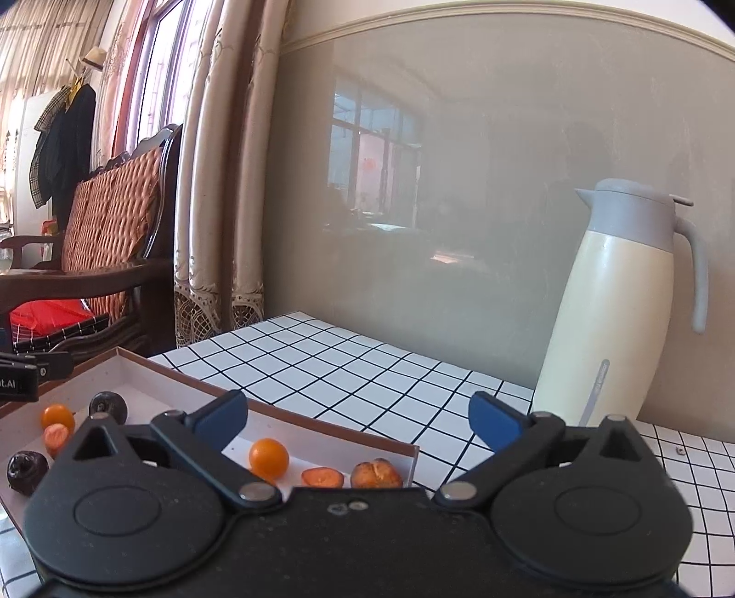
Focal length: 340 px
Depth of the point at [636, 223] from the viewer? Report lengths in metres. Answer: ~0.228m.
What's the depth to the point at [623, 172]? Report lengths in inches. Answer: ~12.1in.
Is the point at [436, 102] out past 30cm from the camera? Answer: Yep.
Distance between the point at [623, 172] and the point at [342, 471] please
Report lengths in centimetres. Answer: ~45.9cm.
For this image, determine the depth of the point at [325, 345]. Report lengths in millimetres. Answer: ~497mm.
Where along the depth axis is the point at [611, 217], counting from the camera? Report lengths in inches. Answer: ~9.8in.
